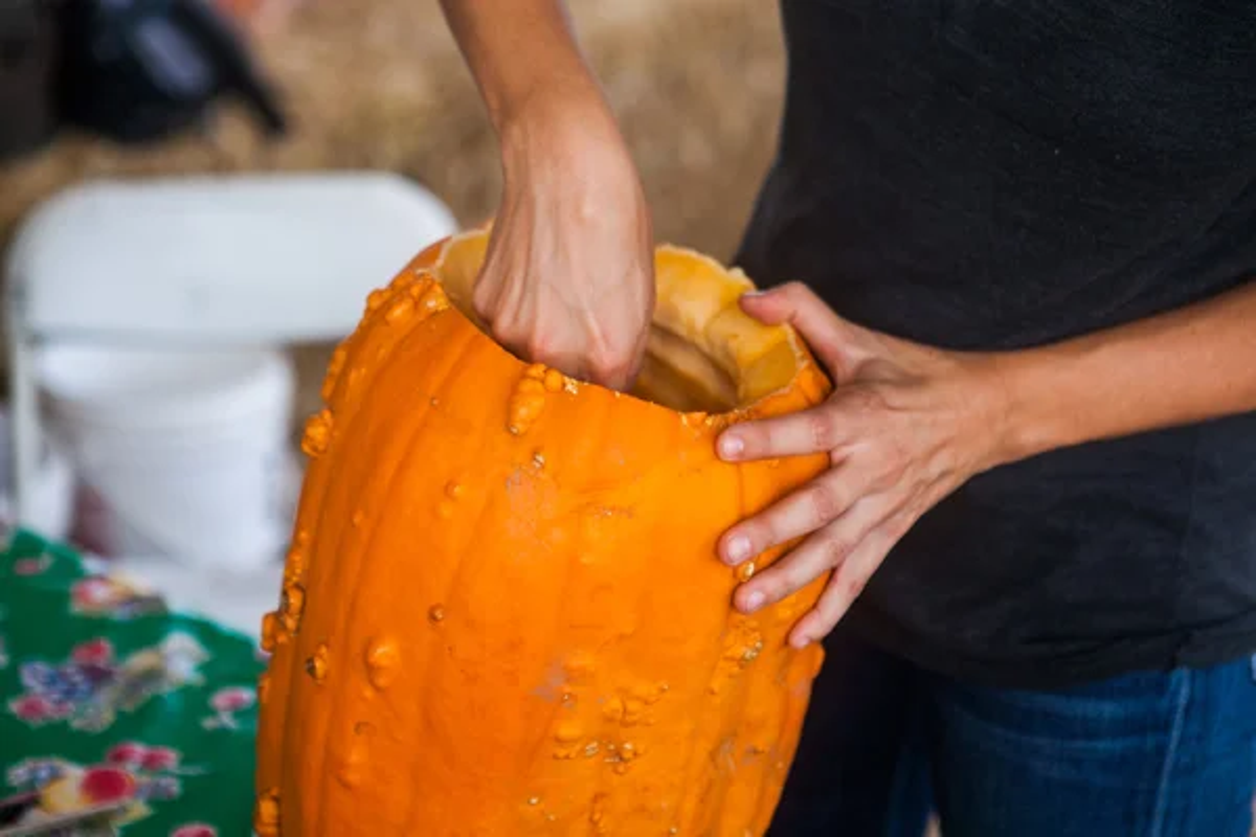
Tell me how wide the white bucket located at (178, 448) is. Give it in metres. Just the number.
0.28

